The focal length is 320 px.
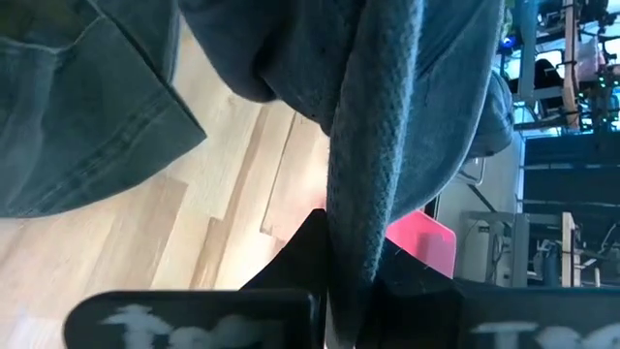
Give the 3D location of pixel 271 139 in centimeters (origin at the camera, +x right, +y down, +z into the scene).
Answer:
(-3.9, -3.7, 34.0)

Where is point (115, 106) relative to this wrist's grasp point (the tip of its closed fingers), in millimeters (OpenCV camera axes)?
(-146, -66, 110)

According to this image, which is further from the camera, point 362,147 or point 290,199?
point 290,199

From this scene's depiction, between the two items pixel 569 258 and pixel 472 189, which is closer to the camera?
pixel 569 258

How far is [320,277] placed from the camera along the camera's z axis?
63mm

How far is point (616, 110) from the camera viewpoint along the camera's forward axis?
9.853 feet

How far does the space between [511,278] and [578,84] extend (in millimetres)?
1984

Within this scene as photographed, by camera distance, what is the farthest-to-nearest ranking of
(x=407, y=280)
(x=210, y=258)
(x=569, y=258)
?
(x=569, y=258)
(x=210, y=258)
(x=407, y=280)

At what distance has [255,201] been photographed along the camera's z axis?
322 mm

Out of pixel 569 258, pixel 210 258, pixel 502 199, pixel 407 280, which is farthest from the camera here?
pixel 502 199

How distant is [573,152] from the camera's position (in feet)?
11.639

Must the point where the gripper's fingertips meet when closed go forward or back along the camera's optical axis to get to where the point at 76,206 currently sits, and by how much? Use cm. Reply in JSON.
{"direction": "forward", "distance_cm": 10.2}

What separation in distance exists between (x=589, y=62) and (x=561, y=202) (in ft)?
4.803

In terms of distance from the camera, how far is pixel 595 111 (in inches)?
119.32

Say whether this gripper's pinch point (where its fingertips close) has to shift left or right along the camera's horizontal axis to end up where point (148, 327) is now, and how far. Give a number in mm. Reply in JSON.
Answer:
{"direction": "left", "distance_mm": 29}

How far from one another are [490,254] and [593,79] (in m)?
1.909

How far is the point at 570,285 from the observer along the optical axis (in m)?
2.333

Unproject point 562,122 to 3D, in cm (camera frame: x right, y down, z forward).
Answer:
(260.9, -52.2, 320.6)

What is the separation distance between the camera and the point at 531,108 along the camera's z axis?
3.180 metres

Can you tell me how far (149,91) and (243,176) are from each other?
0.116 metres

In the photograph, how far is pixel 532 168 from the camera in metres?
3.770

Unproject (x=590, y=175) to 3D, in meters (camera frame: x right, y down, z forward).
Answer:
(3.035, 0.027, 3.358)

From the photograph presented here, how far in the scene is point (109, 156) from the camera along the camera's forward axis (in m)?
0.221

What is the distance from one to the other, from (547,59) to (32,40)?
4.069 meters

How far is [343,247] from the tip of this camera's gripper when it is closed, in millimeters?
33

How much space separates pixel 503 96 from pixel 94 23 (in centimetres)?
46.4

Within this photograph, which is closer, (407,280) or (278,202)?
(407,280)
